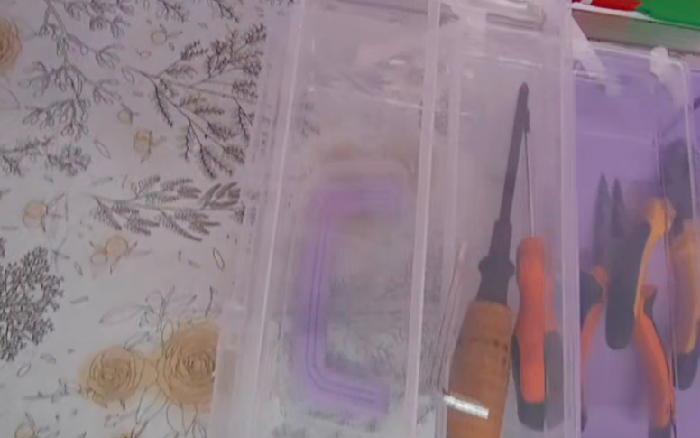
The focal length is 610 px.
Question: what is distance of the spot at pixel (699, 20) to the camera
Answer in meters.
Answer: 0.470 meters

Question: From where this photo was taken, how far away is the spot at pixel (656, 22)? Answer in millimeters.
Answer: 473 millimeters

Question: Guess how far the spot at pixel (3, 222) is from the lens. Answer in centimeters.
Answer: 36.3 centimeters

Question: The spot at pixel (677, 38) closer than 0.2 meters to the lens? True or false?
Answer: False

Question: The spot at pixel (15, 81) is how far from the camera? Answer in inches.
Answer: 15.4 inches

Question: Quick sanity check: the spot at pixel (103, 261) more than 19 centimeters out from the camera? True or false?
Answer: True

